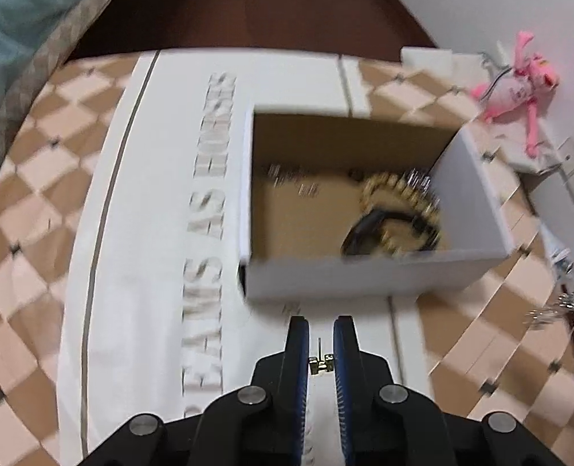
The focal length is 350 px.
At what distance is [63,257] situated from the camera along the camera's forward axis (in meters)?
0.24

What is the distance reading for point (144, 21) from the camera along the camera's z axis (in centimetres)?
117.5

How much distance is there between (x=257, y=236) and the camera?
0.27 meters

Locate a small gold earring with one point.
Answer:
(321, 364)

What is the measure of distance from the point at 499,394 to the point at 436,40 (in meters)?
1.37

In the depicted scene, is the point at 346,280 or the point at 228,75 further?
the point at 228,75

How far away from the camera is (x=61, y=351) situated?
0.670ft

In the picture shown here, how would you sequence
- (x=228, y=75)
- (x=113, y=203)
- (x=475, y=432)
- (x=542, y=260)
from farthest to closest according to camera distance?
(x=228, y=75)
(x=542, y=260)
(x=113, y=203)
(x=475, y=432)

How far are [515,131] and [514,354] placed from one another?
767 mm

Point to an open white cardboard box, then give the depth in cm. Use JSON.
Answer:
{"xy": [373, 272], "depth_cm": 20.7}

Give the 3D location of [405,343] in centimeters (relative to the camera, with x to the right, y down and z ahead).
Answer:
(8.6, 8.2, 23.8)

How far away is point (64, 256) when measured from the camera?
0.24 metres

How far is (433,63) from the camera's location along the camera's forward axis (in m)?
0.85

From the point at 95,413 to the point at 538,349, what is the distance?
35.7 centimetres

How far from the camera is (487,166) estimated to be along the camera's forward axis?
338mm

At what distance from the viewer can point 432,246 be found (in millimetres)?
257

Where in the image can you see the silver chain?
[567,298]

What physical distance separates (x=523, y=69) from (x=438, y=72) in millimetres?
247

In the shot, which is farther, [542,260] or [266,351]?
[542,260]

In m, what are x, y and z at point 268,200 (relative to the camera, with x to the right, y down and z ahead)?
(-0.015, -0.027, 0.283)
